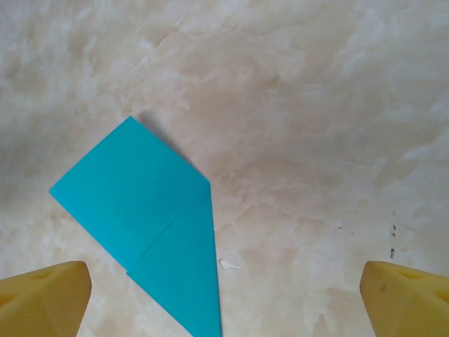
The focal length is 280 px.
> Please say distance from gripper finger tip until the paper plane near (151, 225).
5.6 inches
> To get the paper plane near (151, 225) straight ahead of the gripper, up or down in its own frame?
down
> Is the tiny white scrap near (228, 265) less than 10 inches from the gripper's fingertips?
yes
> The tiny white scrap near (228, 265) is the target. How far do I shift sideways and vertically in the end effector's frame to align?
right: 0.1 inches; down: 3.4 inches
